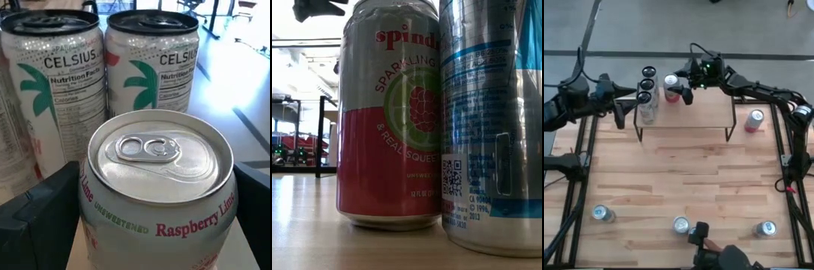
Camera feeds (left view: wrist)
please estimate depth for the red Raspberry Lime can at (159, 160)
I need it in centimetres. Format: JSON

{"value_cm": 9}

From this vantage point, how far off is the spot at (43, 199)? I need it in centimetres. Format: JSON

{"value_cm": 7}

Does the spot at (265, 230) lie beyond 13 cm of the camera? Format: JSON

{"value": false}

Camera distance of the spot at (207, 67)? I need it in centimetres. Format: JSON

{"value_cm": 296}

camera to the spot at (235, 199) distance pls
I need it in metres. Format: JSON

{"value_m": 0.09}

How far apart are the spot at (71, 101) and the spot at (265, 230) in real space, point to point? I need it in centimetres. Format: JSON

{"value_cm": 11}

